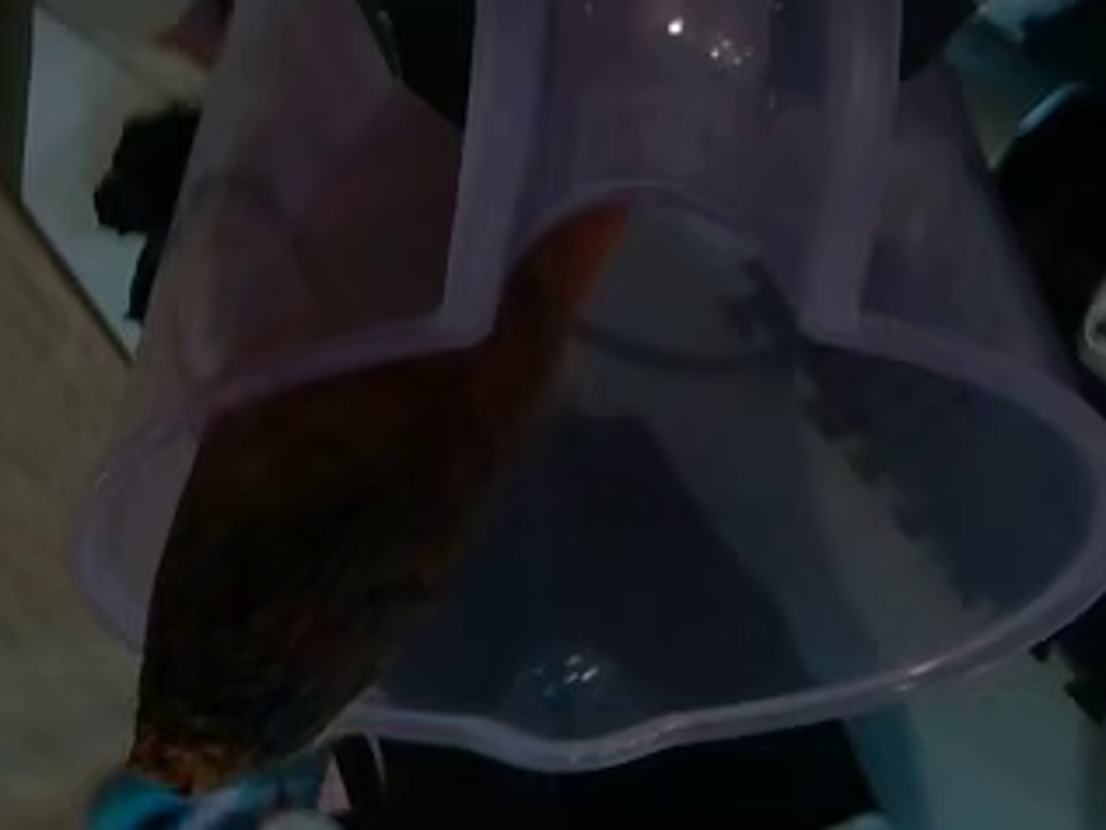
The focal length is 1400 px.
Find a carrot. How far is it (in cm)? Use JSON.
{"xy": [341, 530], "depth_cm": 9.3}
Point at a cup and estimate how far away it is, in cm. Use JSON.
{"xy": [624, 460], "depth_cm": 15.9}
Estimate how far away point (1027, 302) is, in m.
0.10
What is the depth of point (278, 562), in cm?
9.4
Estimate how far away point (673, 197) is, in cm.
8.5
